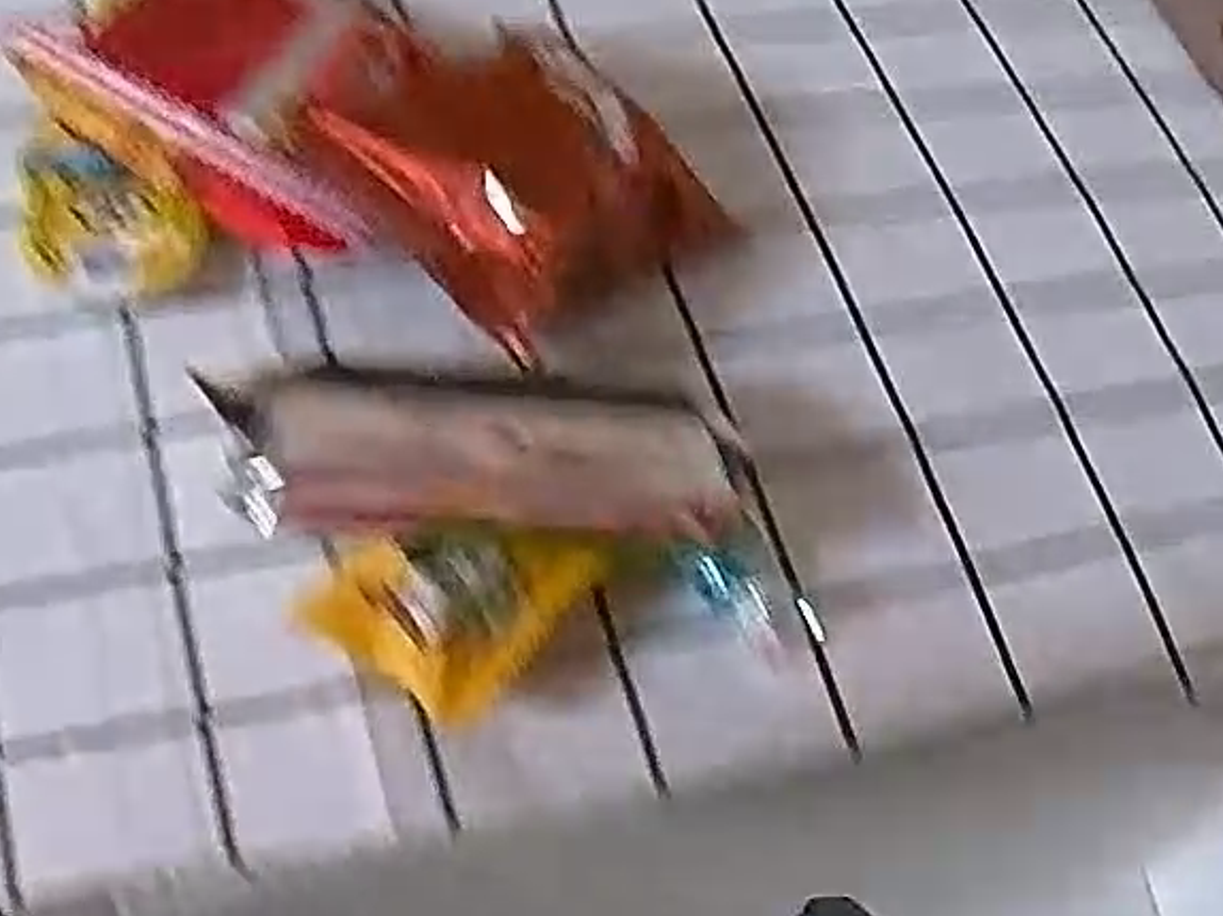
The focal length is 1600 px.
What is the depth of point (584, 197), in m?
0.376
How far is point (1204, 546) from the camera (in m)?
0.389
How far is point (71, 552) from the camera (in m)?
0.369
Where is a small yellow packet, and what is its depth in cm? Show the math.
Pixel: (439, 614)
Opposite edges: (399, 536), (539, 648)
Span in pixels = √((539 - 399)² + (648 - 536)²) = 179 px
Real span ≈ 3.9 cm
Distance from the camera = focal length × real span / span in pixels = 1600 × 3.9 / 179 = 34.9 cm
